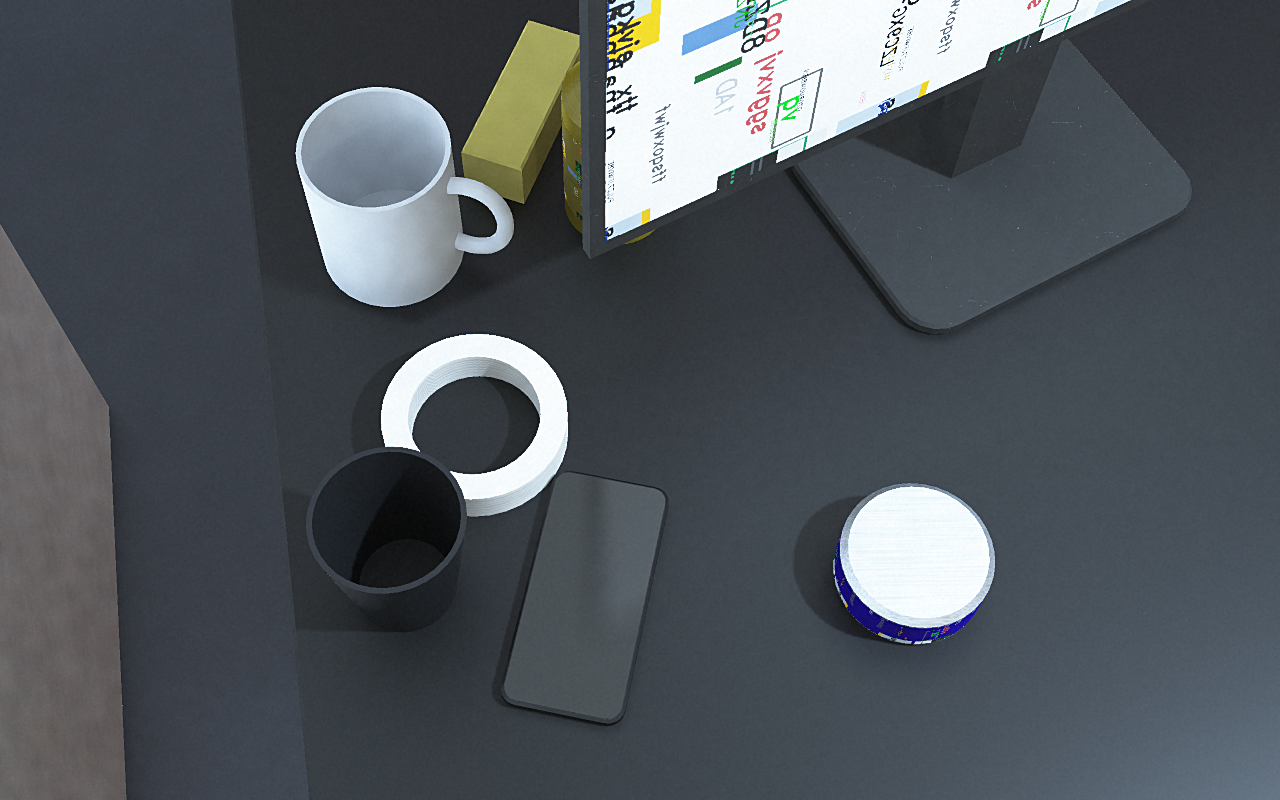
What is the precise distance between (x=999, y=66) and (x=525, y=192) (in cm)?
29.9

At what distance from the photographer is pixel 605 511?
2.928 feet

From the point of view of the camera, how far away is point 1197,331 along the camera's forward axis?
0.967m

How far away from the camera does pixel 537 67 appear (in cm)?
100.2

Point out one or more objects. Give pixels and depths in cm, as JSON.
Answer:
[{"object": "phone", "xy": [586, 599], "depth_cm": 86.8}]

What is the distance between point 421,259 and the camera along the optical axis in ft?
3.043

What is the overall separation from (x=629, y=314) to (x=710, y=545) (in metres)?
0.159

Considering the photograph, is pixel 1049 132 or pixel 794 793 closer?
pixel 794 793

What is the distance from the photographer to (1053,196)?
99.9 cm

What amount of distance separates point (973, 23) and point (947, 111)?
0.137 meters

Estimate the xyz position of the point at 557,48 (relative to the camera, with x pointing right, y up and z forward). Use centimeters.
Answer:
(-5.3, 22.6, 101.0)

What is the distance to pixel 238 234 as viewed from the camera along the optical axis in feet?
5.956

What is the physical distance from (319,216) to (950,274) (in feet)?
1.254

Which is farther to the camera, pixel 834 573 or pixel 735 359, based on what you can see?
pixel 735 359

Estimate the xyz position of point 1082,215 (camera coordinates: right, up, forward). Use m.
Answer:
(0.279, 0.116, 0.993)

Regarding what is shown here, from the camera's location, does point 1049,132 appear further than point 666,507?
Yes

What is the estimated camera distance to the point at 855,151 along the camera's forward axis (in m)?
1.012

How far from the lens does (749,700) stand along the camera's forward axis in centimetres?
85.2
